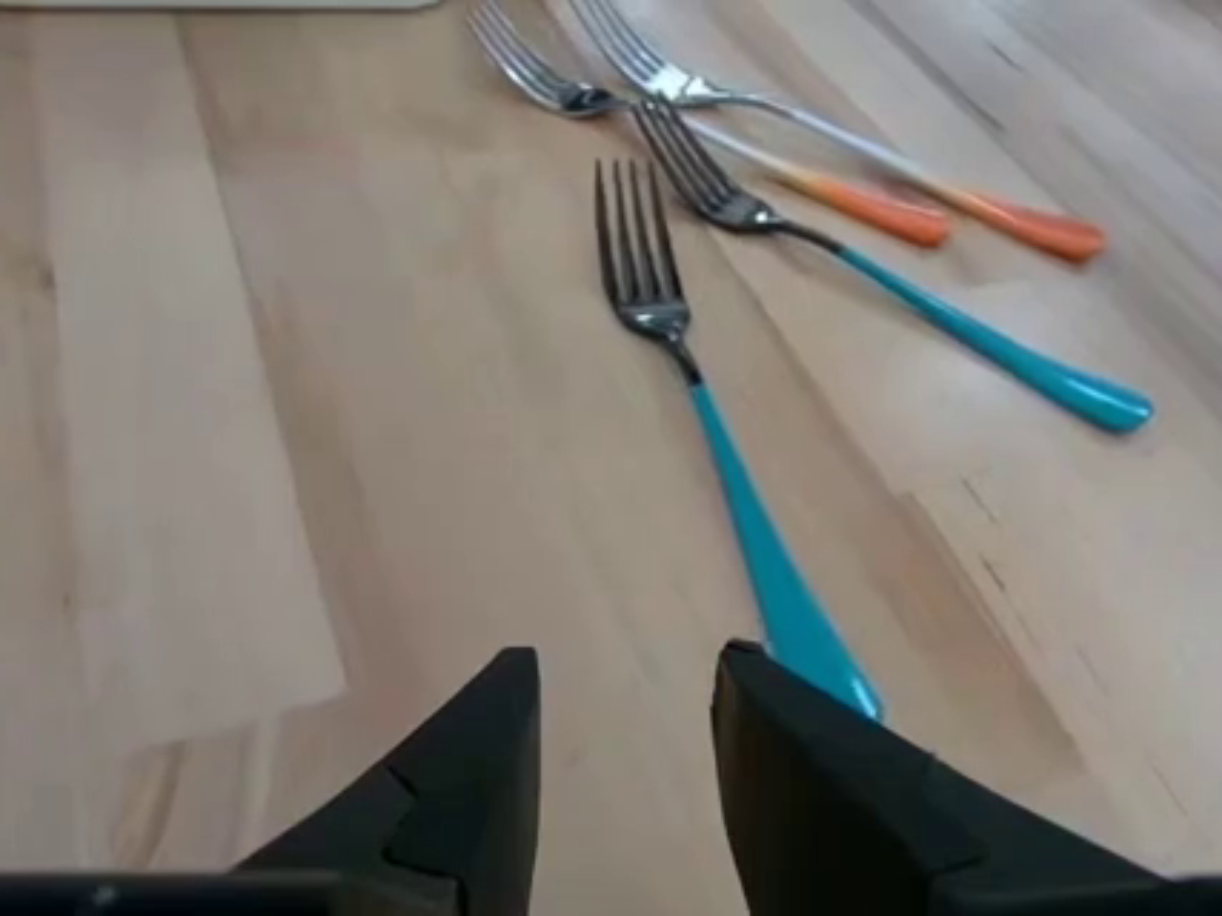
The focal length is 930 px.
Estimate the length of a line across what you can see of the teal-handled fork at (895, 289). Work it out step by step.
True size ~ 17.3 cm
Opposite edges: (644, 136), (1128, 431)
Size in the image = sqrt((1128 - 644)**2 + (431 - 136)**2) = 567 px
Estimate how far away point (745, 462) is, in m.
0.231
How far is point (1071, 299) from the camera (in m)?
0.288
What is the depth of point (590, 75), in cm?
33.4
